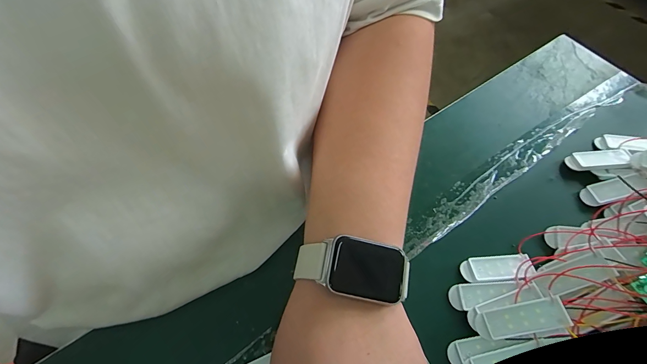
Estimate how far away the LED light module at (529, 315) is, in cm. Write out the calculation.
Edges: (475, 330), (567, 312)
Physical span: about 6.6 cm
Span in the image = sqrt((567 - 475)^2 + (330 - 312)^2) = 94 px
Focal length: about 320 px
Distance from the camera = focal length * physical span / span in the image = 320 * 6.6 / 94 = 22.5 cm
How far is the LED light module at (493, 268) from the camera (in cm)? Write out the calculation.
Edges: (459, 272), (533, 266)
Physical span: about 6.0 cm
Span in the image = sqrt((533 - 459)^2 + (272 - 266)^2) = 74 px
Distance from the camera = focal length * physical span / span in the image = 320 * 6.0 / 74 = 25.9 cm
